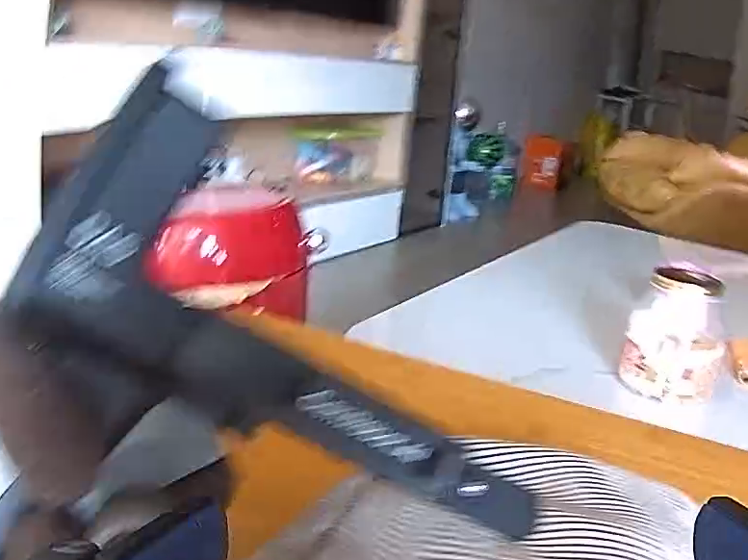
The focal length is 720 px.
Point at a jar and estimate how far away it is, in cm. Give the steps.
Position in the image: (671, 355)
Endpoints: (662, 399), (693, 267)
Span in pixels = sqrt((693 - 662)**2 + (399 - 267)**2) = 136 px
Physical span ~ 15.9 cm
Distance = focal length * physical span / span in pixels = 720 * 15.9 / 136 = 84.2 cm
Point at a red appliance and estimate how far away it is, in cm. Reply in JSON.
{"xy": [233, 242], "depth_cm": 82.9}
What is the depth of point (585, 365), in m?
0.897
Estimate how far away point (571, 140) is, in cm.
576.8
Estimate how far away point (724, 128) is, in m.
5.509
